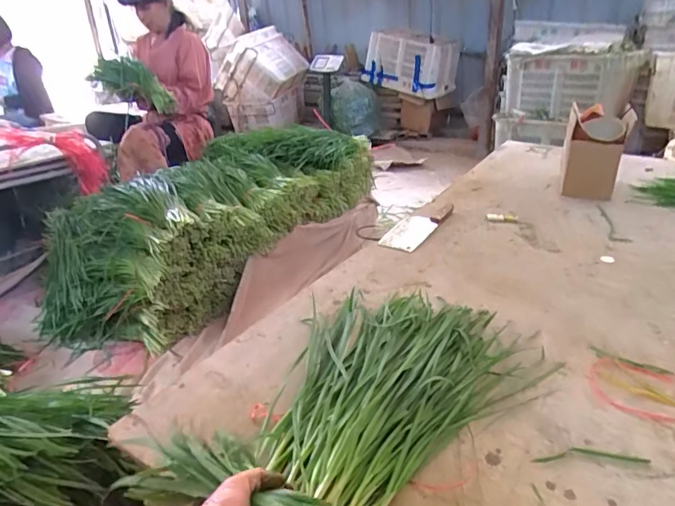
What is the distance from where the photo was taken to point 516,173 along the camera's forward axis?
5.035ft

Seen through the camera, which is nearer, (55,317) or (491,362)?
(491,362)

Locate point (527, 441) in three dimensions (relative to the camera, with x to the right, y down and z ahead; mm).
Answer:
(228, 226, 565)

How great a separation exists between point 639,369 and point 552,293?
20.5 centimetres

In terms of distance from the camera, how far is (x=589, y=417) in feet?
1.959

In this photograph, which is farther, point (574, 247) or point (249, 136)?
point (249, 136)

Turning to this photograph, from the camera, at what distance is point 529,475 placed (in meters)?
0.524

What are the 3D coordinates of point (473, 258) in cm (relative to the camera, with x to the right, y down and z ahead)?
(29.2, 1.2, 101.2)

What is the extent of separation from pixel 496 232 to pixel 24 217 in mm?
1625

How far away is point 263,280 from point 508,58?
70.94 inches

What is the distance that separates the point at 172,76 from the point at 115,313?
1.194m

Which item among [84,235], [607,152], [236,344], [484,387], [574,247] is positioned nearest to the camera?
[484,387]

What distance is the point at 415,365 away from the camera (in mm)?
644

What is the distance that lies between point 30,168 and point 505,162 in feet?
5.440

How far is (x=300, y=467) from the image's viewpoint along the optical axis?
497mm

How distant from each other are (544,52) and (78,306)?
237.1cm

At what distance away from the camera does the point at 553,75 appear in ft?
7.787

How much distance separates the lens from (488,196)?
1.360 meters

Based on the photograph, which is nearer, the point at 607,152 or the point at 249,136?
the point at 607,152

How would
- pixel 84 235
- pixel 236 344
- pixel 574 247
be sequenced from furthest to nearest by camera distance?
pixel 84 235 → pixel 574 247 → pixel 236 344

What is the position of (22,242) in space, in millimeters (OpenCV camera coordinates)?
(-1180, -39, 1750)

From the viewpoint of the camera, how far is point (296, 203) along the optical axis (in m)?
1.610

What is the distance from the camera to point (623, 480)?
0.516 m
